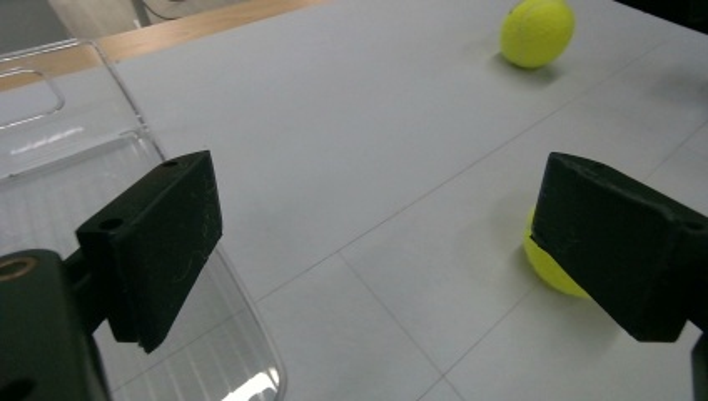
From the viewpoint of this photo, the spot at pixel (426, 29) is 42.3 cm away.
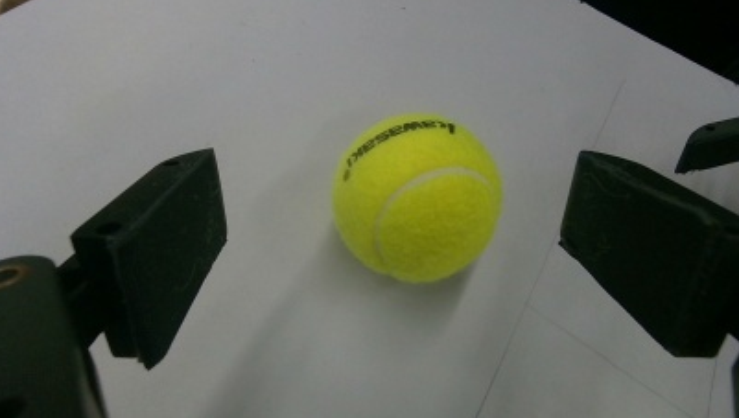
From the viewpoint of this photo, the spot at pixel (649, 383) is 18.2 cm away.
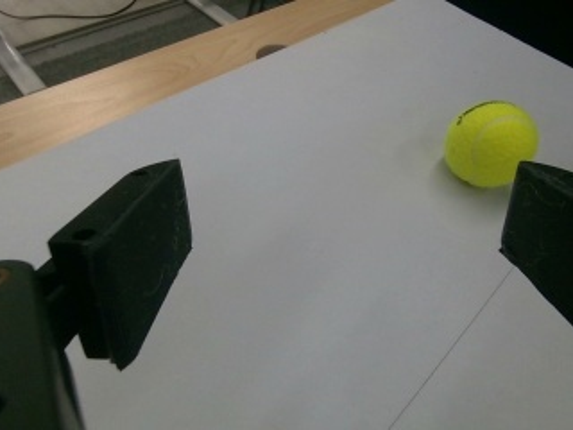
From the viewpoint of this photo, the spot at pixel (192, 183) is 29.4 cm away.
